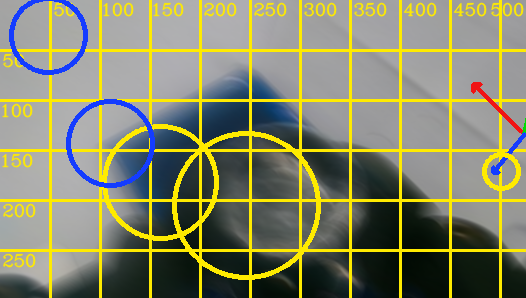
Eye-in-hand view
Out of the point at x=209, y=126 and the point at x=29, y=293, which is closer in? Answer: the point at x=29, y=293
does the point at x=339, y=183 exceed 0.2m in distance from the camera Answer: no
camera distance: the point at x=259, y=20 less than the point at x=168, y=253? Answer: no
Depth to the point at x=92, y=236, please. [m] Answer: 0.160m
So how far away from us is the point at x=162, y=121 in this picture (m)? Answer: 0.175m
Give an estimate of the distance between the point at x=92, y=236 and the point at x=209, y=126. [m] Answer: 0.075m
